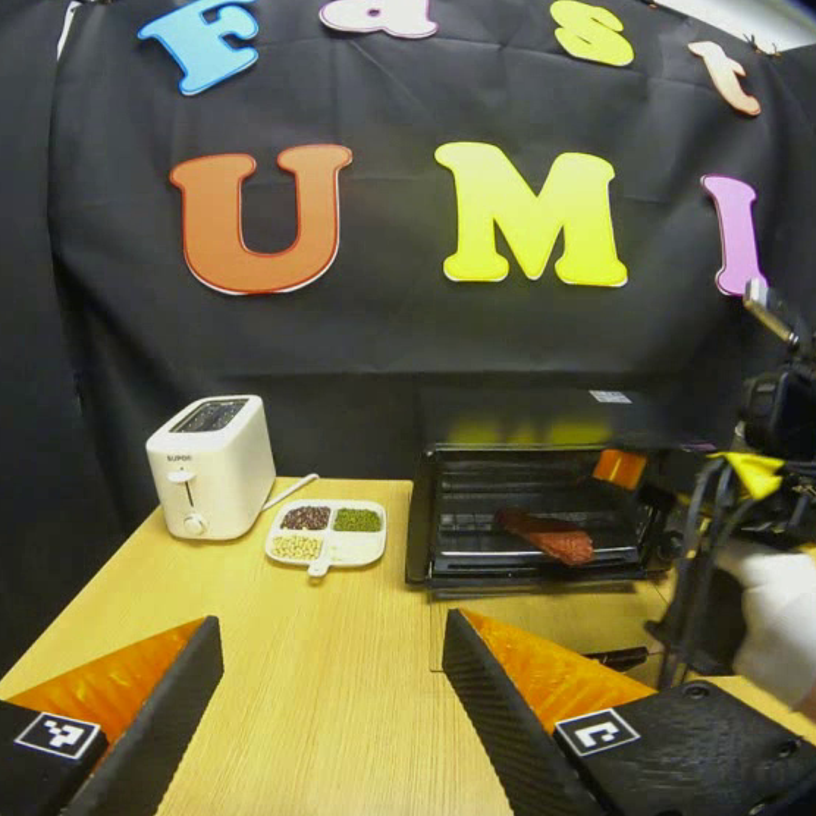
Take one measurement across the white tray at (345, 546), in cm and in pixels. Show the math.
Physical size: about 14.7 cm
Edge pixels: (266, 537), (385, 537)
Size in the image = 385 - 266 = 119 px
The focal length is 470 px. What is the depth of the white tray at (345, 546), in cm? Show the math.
Distance = focal length * physical size / size in the image = 470 * 14.7 / 119 = 58.1 cm
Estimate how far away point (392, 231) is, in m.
0.68
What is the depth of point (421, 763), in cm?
26.4
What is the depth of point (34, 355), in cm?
59.7
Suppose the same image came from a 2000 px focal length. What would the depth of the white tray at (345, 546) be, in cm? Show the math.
Distance = focal length * physical size / size in the image = 2000 * 14.7 / 119 = 247.1 cm
